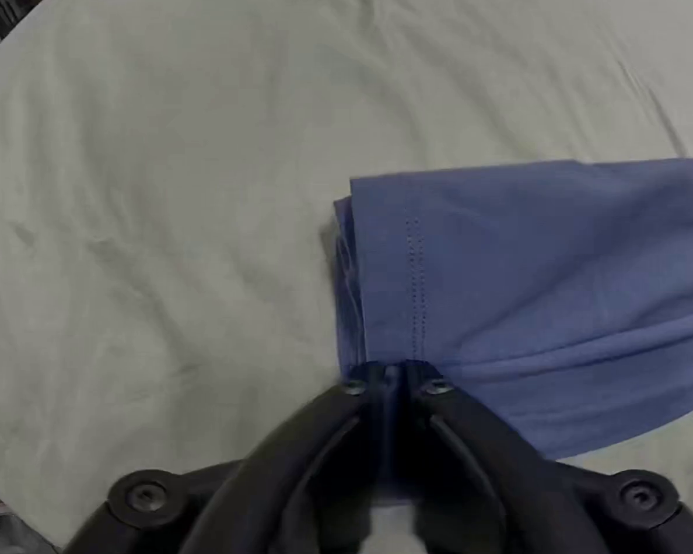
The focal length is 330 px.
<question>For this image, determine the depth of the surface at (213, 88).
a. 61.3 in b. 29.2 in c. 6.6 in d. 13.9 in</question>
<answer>c.</answer>
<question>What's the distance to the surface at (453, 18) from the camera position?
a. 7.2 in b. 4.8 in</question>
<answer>a.</answer>
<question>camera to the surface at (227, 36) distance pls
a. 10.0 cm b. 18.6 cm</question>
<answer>b.</answer>
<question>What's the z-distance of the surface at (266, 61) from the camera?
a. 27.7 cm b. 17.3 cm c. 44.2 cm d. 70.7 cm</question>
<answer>b.</answer>
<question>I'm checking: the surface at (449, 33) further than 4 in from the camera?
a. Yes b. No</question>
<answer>a.</answer>
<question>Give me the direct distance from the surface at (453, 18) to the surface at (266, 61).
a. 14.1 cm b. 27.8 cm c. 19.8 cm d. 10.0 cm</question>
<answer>a.</answer>
